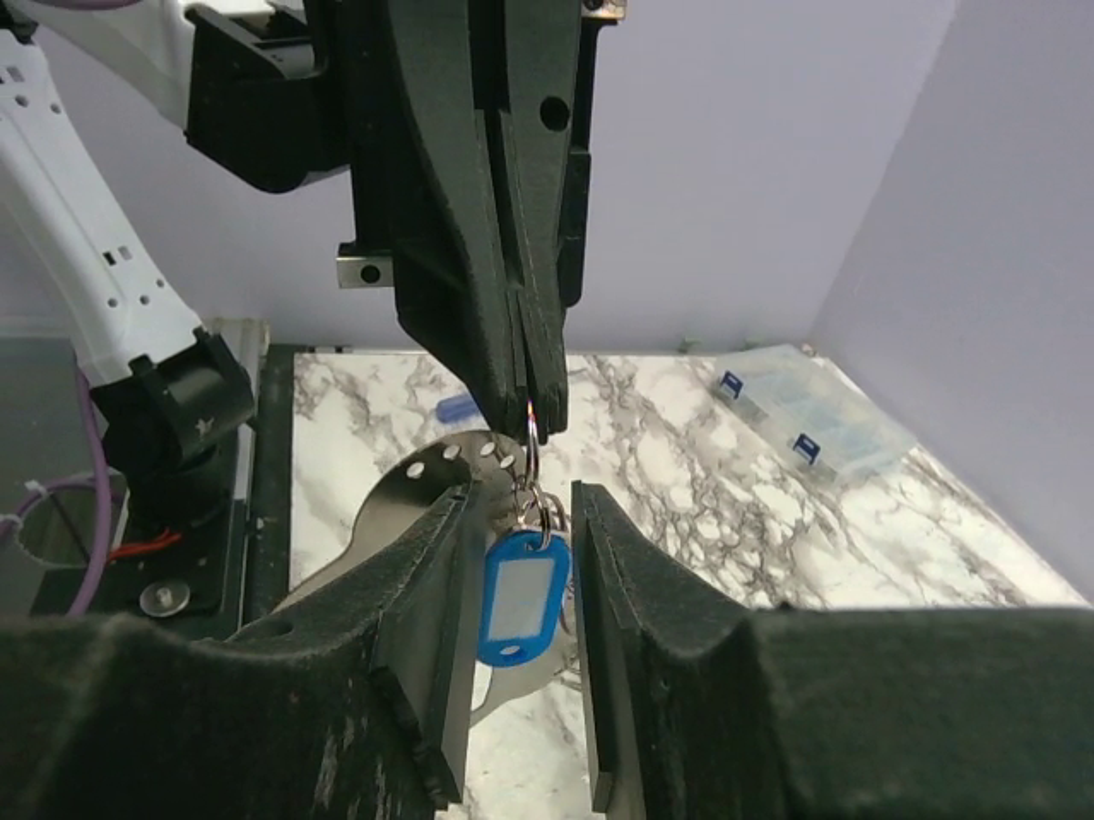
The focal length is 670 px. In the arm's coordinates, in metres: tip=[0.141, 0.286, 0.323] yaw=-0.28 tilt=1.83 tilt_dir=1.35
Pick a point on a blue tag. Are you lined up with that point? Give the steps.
Blue tag: pixel (525, 571)
Spot straight below the gripper: (525, 506)
Gap right in the image ≈ 0.003 m
Gap up in the image ≈ -0.005 m
Image right, in the arm's axes = (cos(yaw), sin(yaw)) = (cos(-0.28), sin(-0.28)) = (0.961, -0.276)
Image up, in the arm's axes = (-sin(yaw), cos(yaw)) = (0.276, 0.961)
Move = gap right × image right + gap up × image up = 0.003 × (0.961, -0.276) + (-0.005) × (0.276, 0.961) = (0.002, -0.006) m
Goal = tip + move = (0.141, 0.286) + (0.002, -0.006) = (0.143, 0.280) m
Length of the move = √(0.002² + (-0.006)²) = 0.006 m
Lined up (within 0.02 m)? 0.006 < 0.02, so yes
